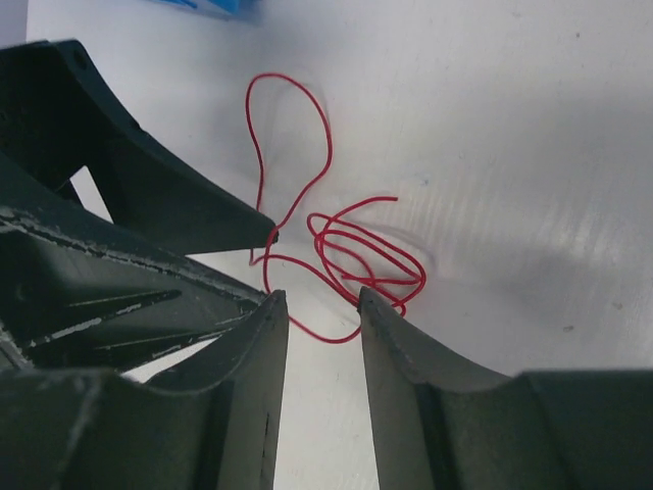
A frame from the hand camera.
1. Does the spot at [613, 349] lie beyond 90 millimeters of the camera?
yes
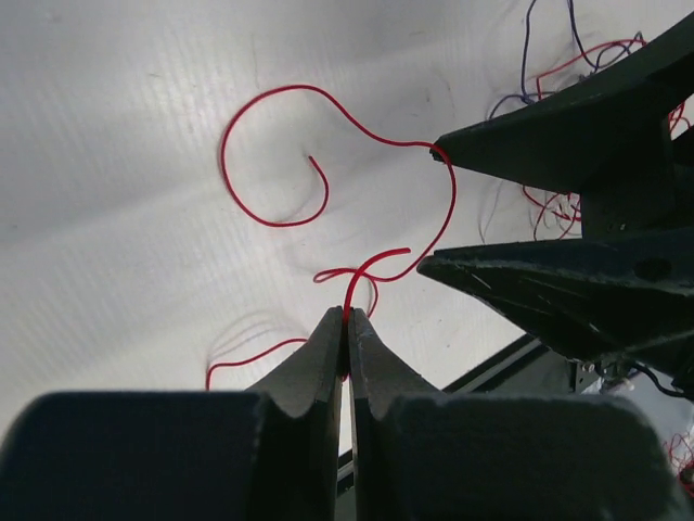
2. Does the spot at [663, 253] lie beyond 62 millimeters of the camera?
yes
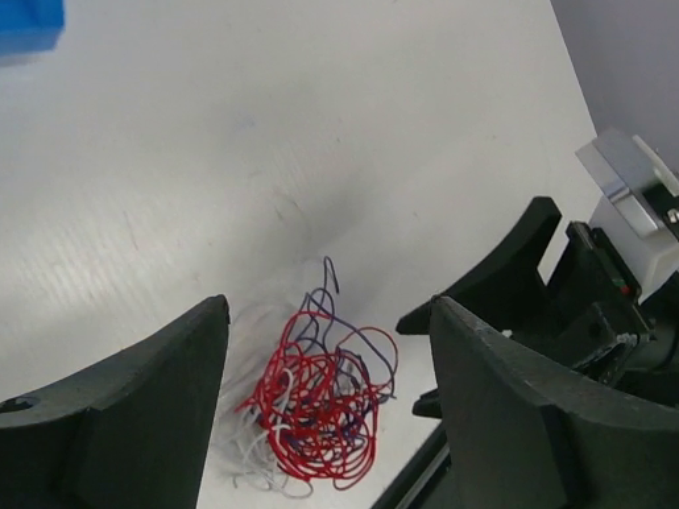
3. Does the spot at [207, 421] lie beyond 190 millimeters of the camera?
no
